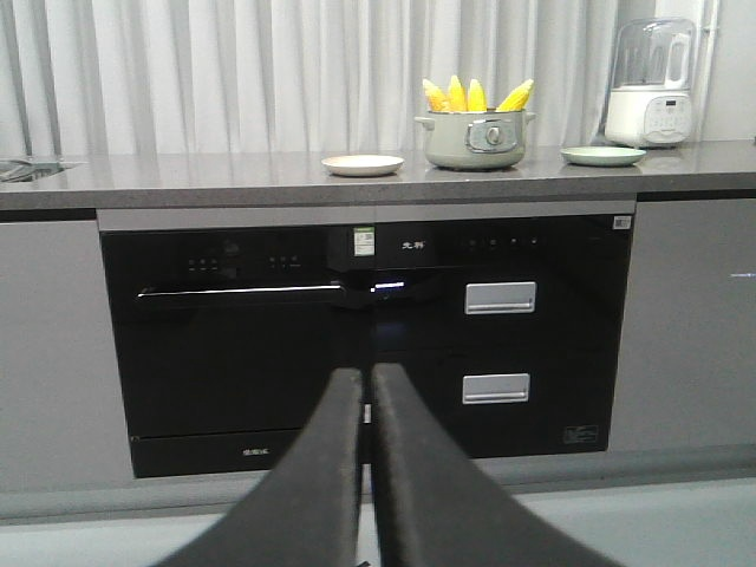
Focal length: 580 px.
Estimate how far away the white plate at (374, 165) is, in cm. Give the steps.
Real size ≈ 17.7 cm
Opposite edges: (324, 165), (402, 165)
Size in the image = 402 − 324 = 78 px
Distance from the camera = focal length × real size ÷ size in the image = 580 × 17.7 ÷ 78 = 131.6 cm
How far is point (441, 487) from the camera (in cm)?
7.4
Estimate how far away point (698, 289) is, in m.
1.367
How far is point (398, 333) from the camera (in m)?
1.351
